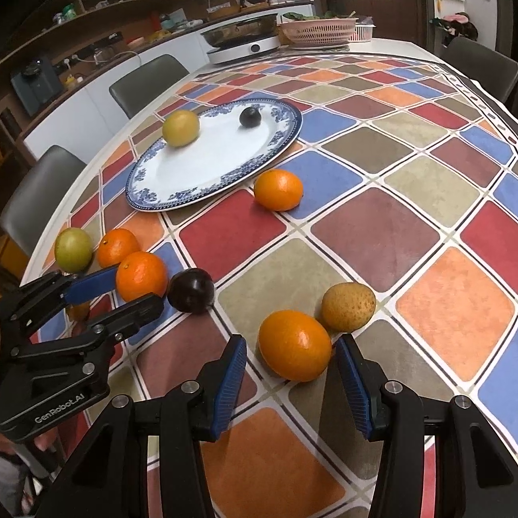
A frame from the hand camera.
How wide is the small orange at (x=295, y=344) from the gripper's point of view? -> The real-world width of the small orange at (x=295, y=344) is close to 0.035 meters.
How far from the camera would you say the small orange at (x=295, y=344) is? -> From the viewpoint of this photo, the small orange at (x=295, y=344) is 0.102 meters away.
